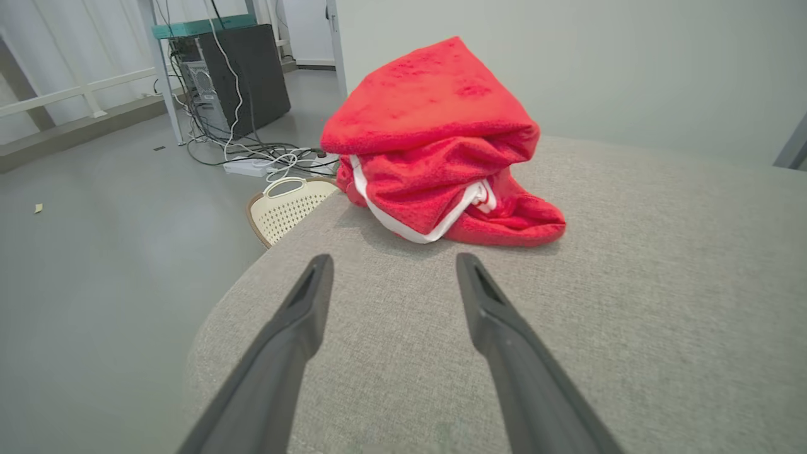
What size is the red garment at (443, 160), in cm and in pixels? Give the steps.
Physical size ~ 19.0 cm
Edge pixels: (365, 77), (523, 245)
Apparent size = sqrt((523 - 365)**2 + (245 - 77)**2) = 231 px
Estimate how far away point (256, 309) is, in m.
0.233
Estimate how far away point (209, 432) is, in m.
0.052
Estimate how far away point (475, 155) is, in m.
0.227
